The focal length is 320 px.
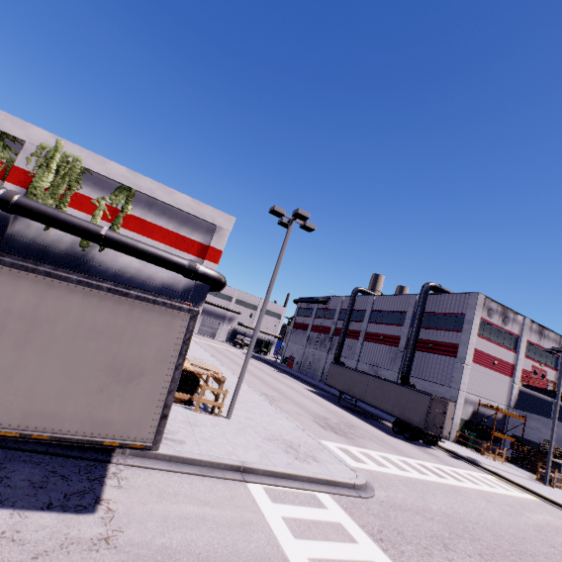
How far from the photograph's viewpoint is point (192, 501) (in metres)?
7.28

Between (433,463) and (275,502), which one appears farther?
(433,463)

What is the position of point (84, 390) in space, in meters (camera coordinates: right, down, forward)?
(-3.44, 1.93, 5.52)

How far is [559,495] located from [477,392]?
11.6 m

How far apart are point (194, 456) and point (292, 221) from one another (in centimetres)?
1085

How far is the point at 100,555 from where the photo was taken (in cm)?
499

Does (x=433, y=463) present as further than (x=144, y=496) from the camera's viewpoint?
Yes

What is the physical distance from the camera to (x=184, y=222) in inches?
806

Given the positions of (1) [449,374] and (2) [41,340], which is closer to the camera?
(2) [41,340]

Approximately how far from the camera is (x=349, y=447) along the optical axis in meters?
16.7

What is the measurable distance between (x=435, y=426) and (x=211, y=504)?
71.5 ft

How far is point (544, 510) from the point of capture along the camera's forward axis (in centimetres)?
1672

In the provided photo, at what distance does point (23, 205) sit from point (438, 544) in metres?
22.0

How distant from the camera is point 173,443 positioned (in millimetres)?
9446

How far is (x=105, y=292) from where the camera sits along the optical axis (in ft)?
18.9

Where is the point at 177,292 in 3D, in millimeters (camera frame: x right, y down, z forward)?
(-6552, 754, 20036)

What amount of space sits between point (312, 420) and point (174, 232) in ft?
49.7

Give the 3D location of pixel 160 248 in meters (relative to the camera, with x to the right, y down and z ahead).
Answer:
(-7.52, -1.98, 19.81)

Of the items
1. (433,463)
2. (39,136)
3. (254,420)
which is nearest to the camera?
(254,420)

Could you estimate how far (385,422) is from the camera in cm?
3044

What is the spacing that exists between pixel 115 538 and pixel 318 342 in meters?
52.6

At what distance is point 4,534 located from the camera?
4.81m

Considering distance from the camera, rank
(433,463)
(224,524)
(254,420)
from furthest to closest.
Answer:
(433,463) → (254,420) → (224,524)
